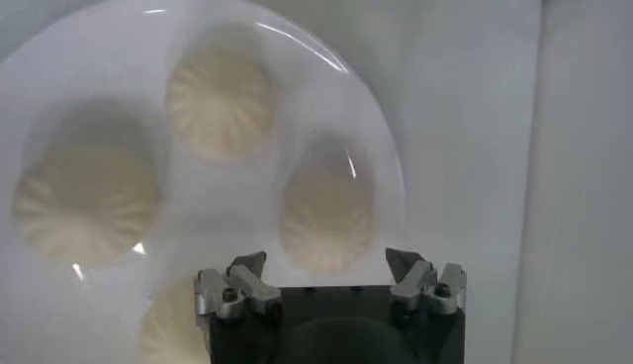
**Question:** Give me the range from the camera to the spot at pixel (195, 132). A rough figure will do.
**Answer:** Depth: 242 mm.

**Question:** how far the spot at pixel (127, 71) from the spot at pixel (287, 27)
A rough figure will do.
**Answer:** Around 120 mm.

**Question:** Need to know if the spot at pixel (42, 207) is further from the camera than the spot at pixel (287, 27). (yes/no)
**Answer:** No

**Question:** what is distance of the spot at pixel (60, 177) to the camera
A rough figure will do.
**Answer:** 215 mm.

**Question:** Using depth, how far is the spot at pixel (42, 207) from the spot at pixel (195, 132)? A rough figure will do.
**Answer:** Around 107 mm.

